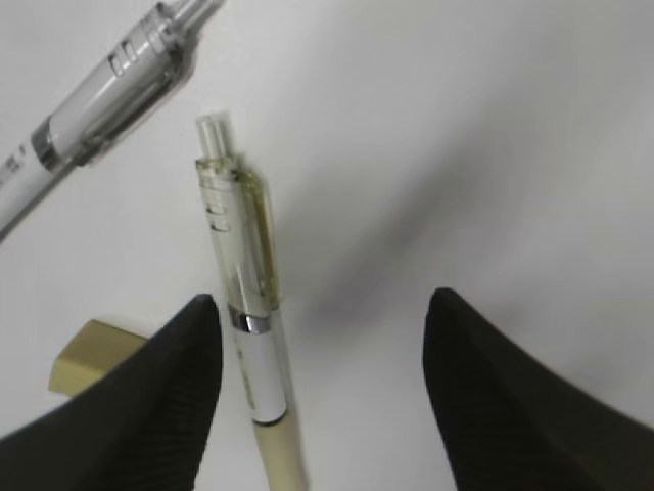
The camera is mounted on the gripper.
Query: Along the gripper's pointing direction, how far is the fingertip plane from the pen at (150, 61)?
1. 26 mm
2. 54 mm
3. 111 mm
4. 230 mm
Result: 1
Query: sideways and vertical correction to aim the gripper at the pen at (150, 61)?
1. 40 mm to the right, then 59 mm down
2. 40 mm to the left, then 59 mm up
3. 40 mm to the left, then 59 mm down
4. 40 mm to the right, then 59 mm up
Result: 2
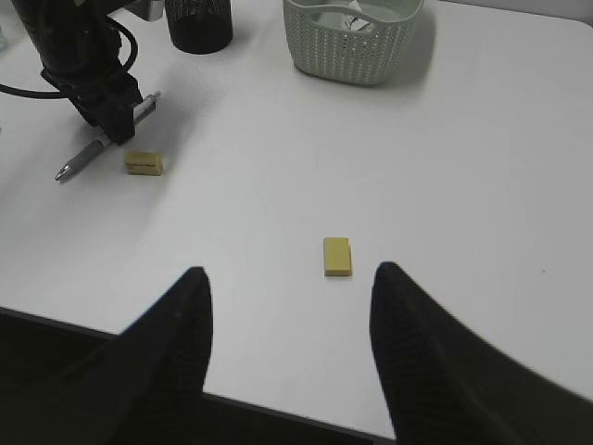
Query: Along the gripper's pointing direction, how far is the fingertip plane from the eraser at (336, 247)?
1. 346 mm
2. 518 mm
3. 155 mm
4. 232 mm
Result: 4
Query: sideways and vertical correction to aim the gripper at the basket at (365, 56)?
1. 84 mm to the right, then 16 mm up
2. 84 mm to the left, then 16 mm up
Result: 1
